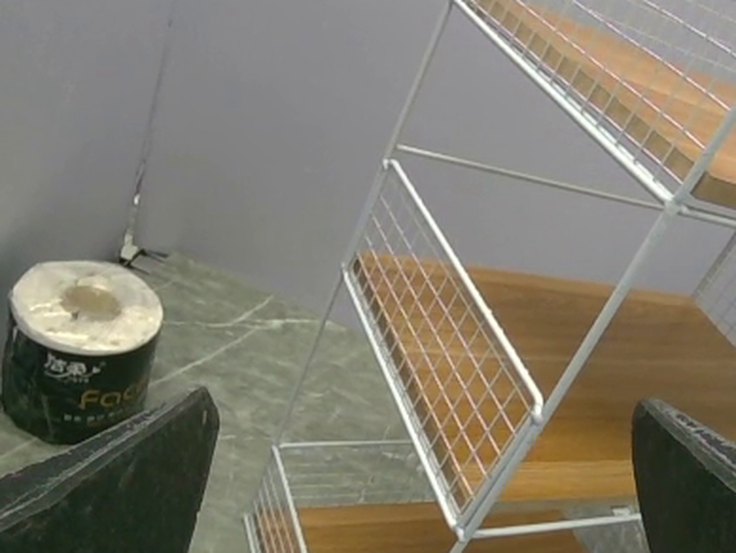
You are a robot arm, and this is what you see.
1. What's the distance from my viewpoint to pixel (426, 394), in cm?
About 36.3 cm.
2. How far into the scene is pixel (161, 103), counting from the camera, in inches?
Looks like 29.2 in.
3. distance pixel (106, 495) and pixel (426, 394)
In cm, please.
26.6 cm or so.
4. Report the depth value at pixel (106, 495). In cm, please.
Pixel (106, 495) sits about 10.7 cm away.
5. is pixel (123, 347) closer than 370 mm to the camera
Nope
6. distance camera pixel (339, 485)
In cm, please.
The camera is 62.6 cm from pixel (339, 485).
